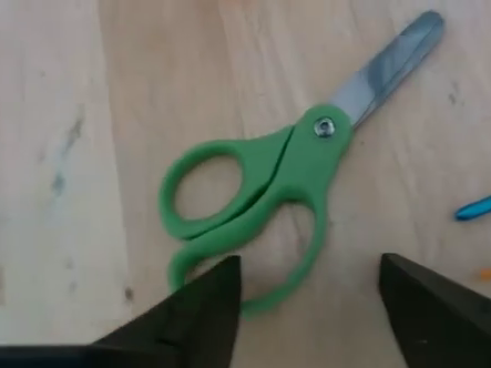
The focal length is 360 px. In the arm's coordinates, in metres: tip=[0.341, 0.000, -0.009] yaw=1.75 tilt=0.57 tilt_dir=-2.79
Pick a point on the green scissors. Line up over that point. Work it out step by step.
Green scissors: at (272, 205)
Going straight down, the gripper lands at: (308, 265)
Gap right in the picture ≈ -0.011 m
Gap up in the picture ≈ 0.019 m
Picture right, in the arm's axes = (cos(yaw), sin(yaw)) = (cos(1.75), sin(1.75)) = (-0.178, 0.984)
Picture up, in the arm's axes = (-sin(yaw), cos(yaw)) = (-0.984, -0.178)
Move = gap right × picture right + gap up × picture up = -0.011 × (-0.178, 0.984) + 0.019 × (-0.984, -0.178) = (-0.017, -0.014) m
New position = tip + move = (0.341, 0.000) + (-0.017, -0.014) = (0.324, -0.014) m
Length of the move = √((-0.017)² + (-0.014)²) = 0.022 m
Lined up to begin with (within 0.02 m)? 0.022 ≥ 0.02, so no
